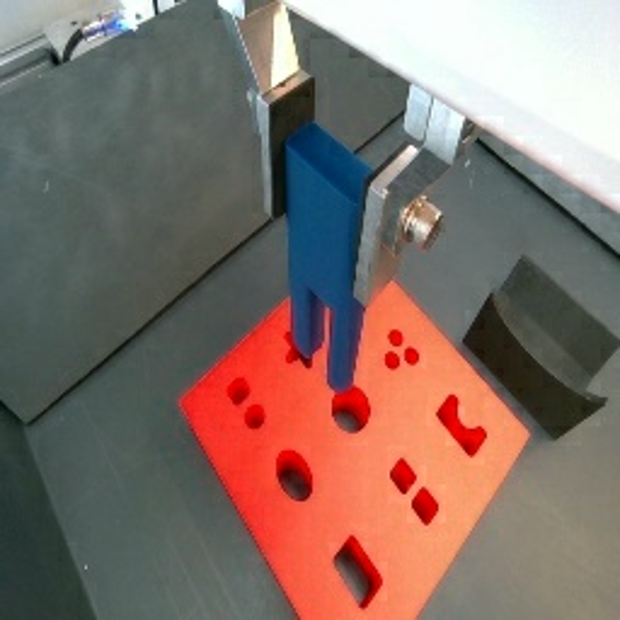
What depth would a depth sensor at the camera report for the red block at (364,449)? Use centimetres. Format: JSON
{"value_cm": 33.5}
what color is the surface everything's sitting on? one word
Gray
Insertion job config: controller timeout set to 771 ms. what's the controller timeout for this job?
771 ms
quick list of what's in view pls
Metal gripper jaws, blue two-pronged peg, red board with holes, dark curved block, gray panels
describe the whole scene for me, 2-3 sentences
A metal gripper is holding a blue two-pronged piece above a red board with variously shaped holes cut in it. The board lies on a gray surface with gray panels around it. A dark block with a curved face sits to the right of the board.
